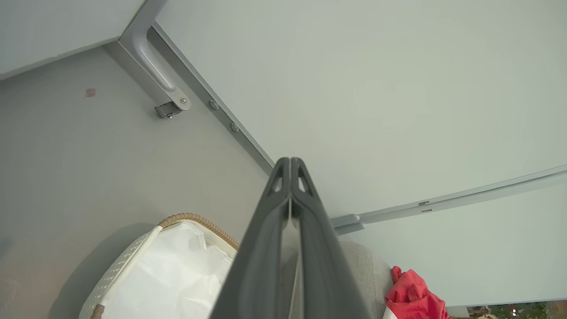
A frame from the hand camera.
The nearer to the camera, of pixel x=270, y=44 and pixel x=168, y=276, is pixel x=168, y=276.
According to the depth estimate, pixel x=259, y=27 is 0.522 m from the camera.
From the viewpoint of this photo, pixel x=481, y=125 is 0.565 m away.
